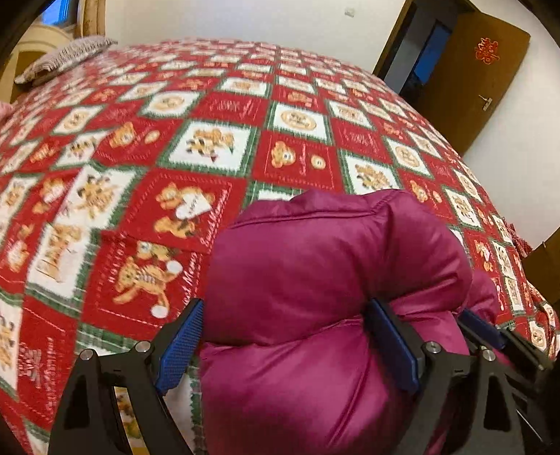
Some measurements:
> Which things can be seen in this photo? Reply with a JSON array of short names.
["shiny magenta padded item", "patterned bedspread", "pillow", "door", "wall", "gripper fingers"]
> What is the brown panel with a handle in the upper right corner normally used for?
Closing off a doorway
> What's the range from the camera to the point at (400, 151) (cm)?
31.2
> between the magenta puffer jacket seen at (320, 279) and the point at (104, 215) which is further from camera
point at (104, 215)
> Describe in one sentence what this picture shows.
A black and blue gripper is at a shiny, padded magenta item lying on a red, white and green checked cover with teddy bear patterns, with a brown door in the background.
